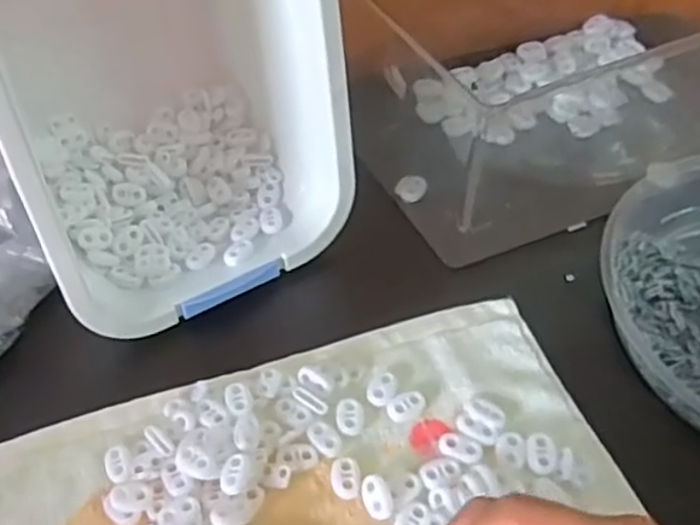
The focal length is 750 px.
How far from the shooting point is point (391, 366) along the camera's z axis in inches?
17.28

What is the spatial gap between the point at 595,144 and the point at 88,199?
366 mm

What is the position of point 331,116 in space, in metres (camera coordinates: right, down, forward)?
(-0.013, -0.086, 0.446)

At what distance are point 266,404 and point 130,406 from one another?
0.257 ft

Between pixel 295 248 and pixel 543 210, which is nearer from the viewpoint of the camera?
pixel 295 248

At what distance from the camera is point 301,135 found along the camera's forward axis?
18.79 inches

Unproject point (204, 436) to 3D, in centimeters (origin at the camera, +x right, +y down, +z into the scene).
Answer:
(-7.8, 9.3, 38.9)

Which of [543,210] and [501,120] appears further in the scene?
[501,120]

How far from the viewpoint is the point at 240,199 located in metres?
0.505

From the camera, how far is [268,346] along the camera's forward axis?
0.527m

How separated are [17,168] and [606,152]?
1.351 ft

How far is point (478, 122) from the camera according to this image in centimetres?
58.3

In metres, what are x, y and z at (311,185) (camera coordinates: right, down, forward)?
(-0.026, -0.049, 0.484)

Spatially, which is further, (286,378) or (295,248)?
(295,248)

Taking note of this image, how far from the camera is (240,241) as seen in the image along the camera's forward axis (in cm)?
48.0

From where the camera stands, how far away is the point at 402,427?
41.5 cm

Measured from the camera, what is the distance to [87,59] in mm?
471

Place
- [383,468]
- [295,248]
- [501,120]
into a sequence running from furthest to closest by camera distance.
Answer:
[501,120], [295,248], [383,468]

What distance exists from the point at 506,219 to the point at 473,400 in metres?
0.152

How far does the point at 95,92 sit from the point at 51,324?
0.515ft

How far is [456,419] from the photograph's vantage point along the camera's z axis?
418mm

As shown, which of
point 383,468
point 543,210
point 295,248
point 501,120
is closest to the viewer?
point 383,468

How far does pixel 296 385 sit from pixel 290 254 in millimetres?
97
